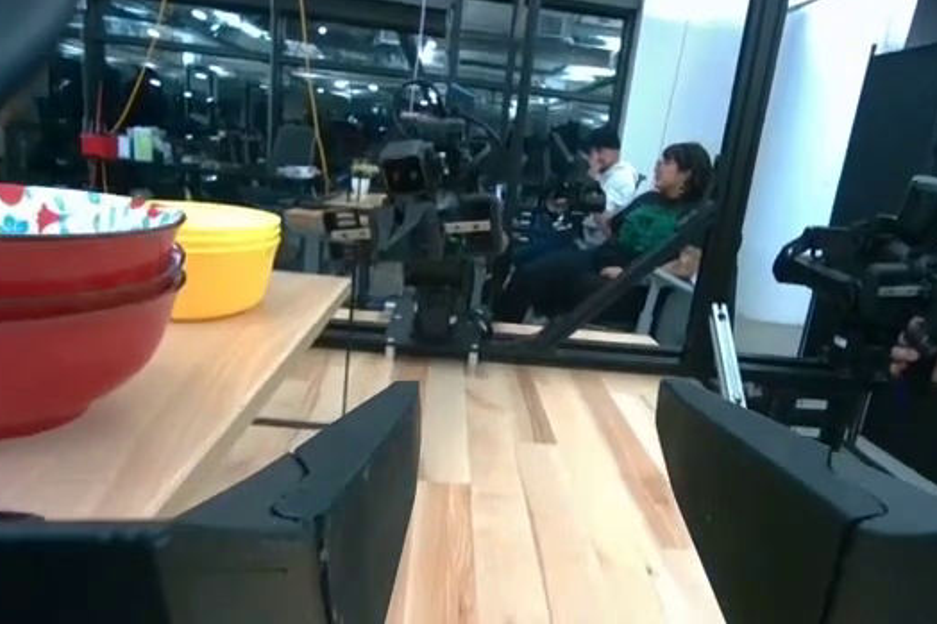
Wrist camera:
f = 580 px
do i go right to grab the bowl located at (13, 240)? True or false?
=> false
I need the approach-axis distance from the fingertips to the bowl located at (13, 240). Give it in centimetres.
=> 6 cm
